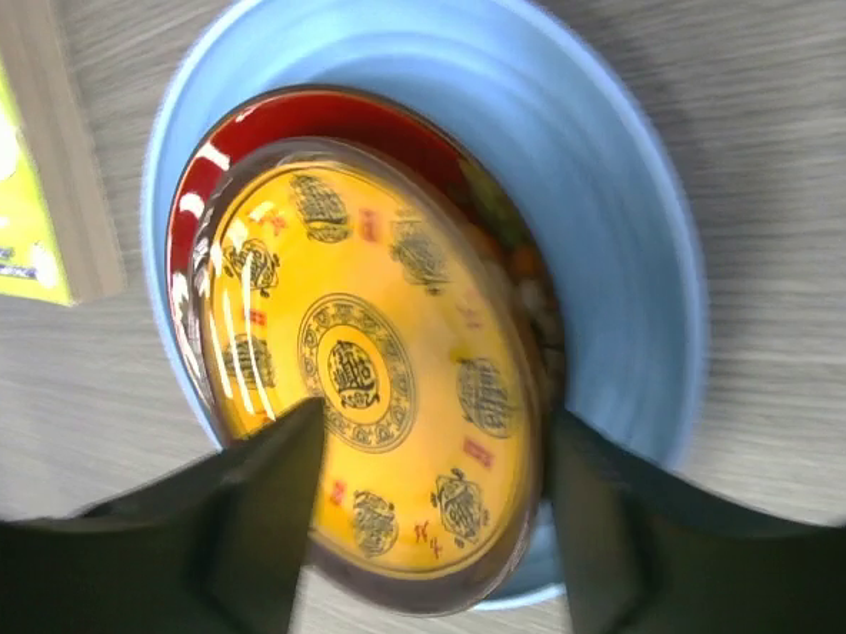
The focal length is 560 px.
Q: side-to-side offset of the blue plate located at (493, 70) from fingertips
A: 1.5cm to the right
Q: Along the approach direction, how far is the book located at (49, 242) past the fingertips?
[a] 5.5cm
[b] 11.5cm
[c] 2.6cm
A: b
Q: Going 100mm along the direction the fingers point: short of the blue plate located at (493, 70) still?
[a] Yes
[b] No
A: b
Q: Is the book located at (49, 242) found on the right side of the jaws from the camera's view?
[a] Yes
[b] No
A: b
